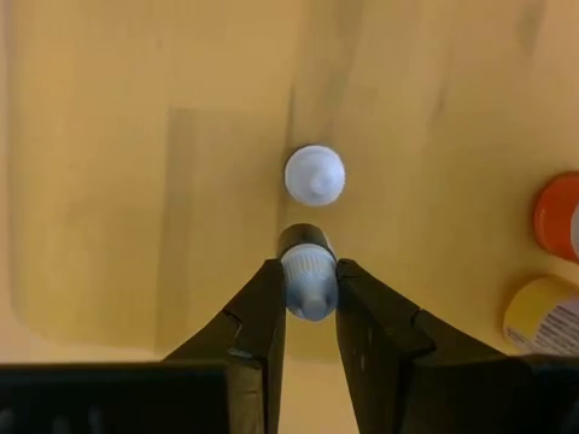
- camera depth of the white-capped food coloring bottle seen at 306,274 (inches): 3.9
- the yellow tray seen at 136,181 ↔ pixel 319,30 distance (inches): 3.5
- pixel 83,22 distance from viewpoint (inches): 5.4
